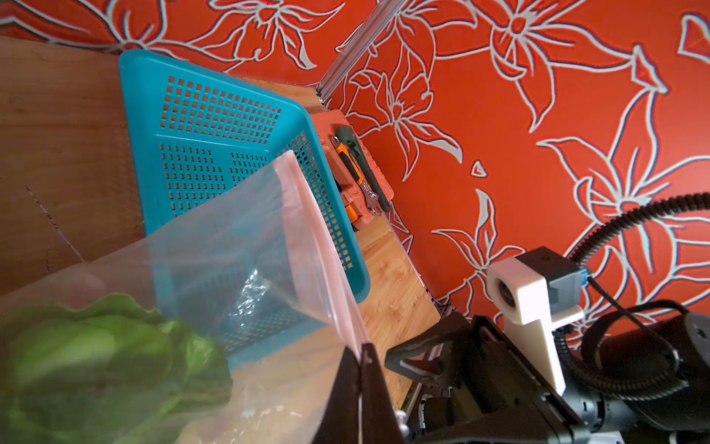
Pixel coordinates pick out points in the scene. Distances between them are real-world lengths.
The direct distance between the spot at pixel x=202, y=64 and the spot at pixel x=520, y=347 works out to 0.630 m.
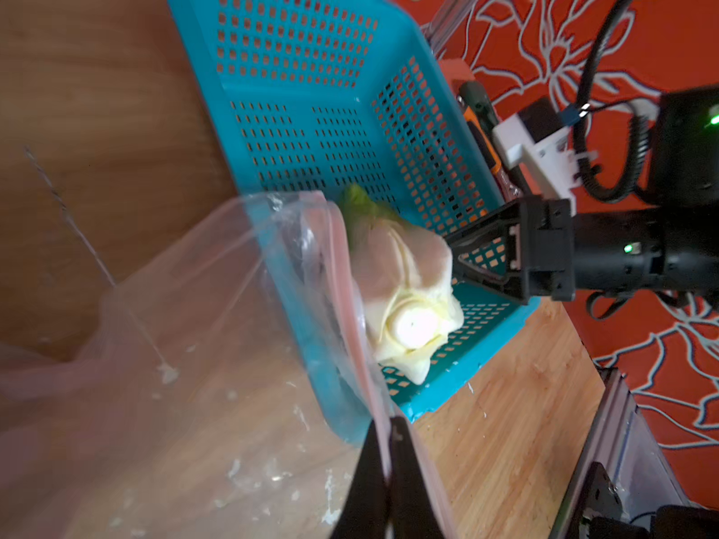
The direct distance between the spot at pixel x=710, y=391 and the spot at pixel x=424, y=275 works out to 0.656 m.
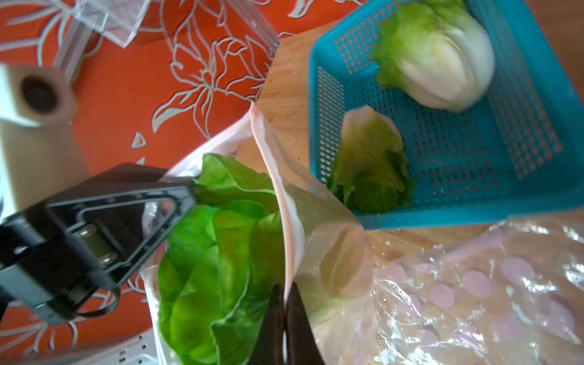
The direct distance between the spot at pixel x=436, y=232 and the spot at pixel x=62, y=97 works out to 0.412 m.
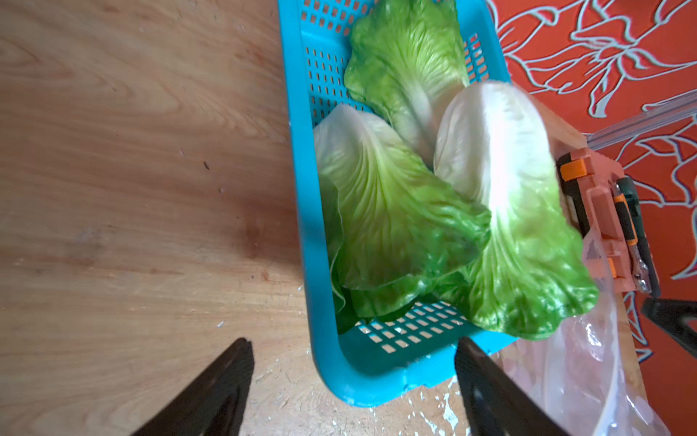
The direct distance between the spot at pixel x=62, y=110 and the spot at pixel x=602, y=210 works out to 0.774 m.
